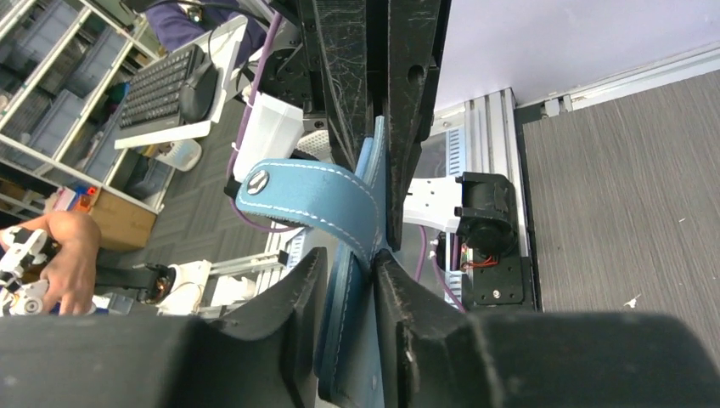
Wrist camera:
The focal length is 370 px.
Which one is farther, camera-wise: the spot at (174, 253) or the spot at (656, 66)?
1) the spot at (656, 66)
2) the spot at (174, 253)
2
Which one is farther, camera-wise: the spot at (610, 77) or the spot at (449, 218)?
1) the spot at (610, 77)
2) the spot at (449, 218)
1
Measure the spot at (174, 253) to the spot at (118, 184), straight line.
1) 4.74 meters
2) 10.22 meters
3) 2.20 meters
4) 1.02 meters
4
Tell me the distance from the viewpoint to the spot at (118, 184).
1) 3.32 meters
2) 2.05 meters
1
Any idea how far the spot at (124, 211) is from the spot at (656, 66)?
1) 1.70 meters
2) 3.64 meters
2
how far apart the spot at (39, 59) and the spot at (610, 77)
1) 8.06 meters
2) 2.01 meters
3) 4.02 meters
4) 1.00 meters
3
